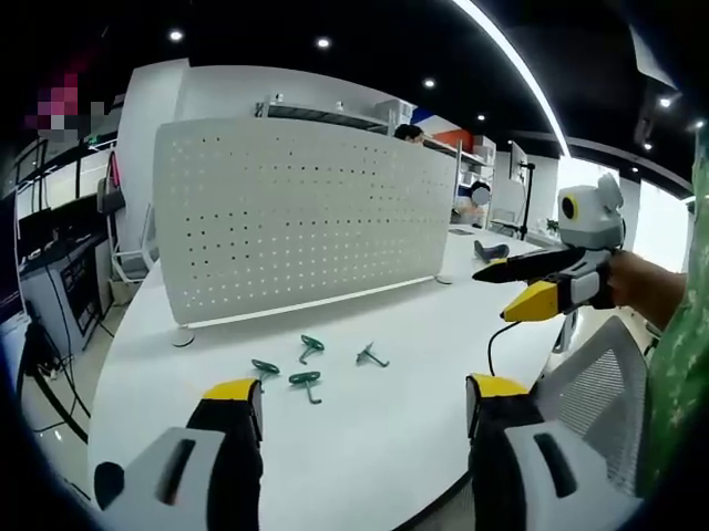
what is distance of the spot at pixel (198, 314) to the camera 14.1 in.
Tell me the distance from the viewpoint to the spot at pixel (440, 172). 22.4 in.
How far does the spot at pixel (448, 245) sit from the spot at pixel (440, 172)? 25.5 in.
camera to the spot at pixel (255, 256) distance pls 15.4 in.
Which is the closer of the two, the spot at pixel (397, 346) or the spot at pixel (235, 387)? The spot at pixel (235, 387).
